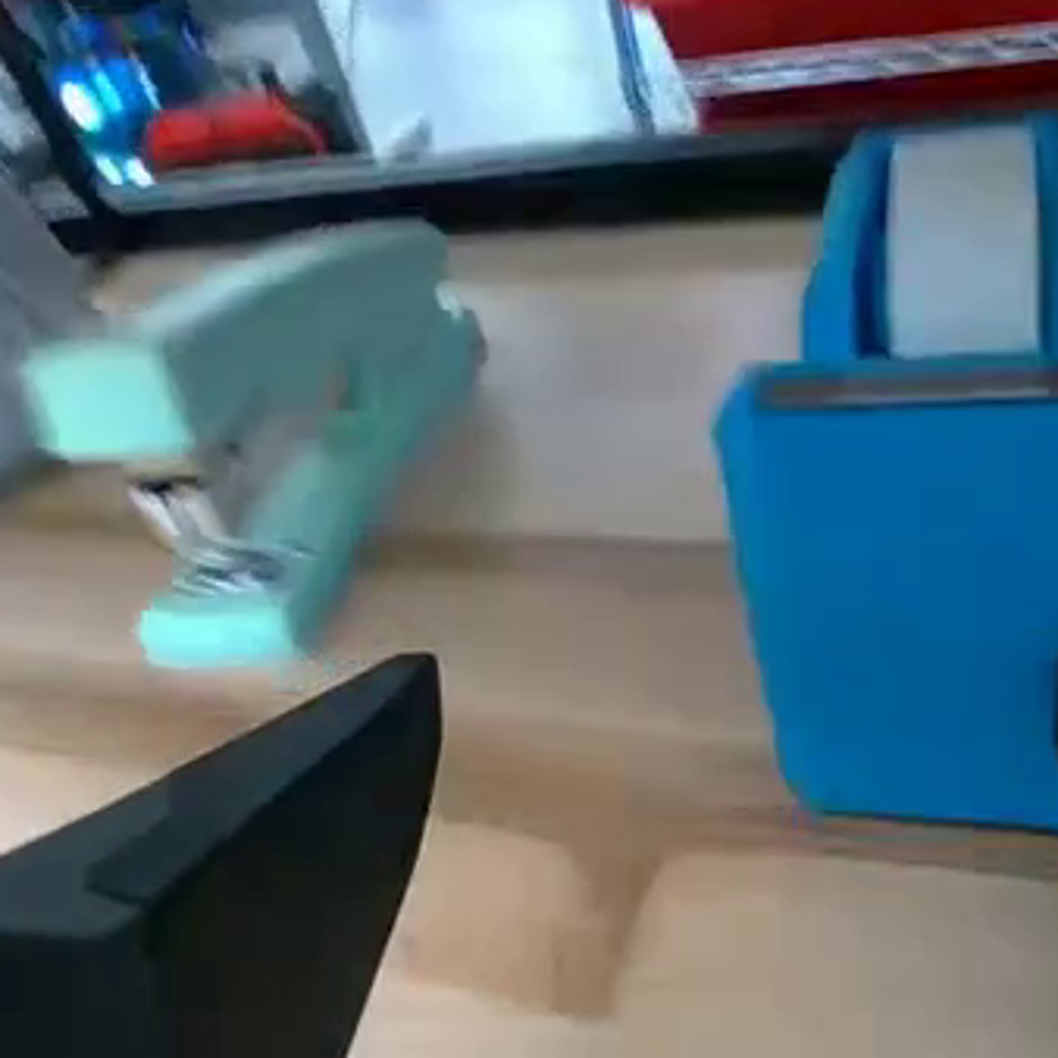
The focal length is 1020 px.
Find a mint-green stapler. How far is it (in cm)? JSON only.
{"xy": [267, 392], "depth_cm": 18.7}
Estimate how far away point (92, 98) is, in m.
2.736
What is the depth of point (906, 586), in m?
0.112
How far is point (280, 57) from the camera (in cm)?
285.5
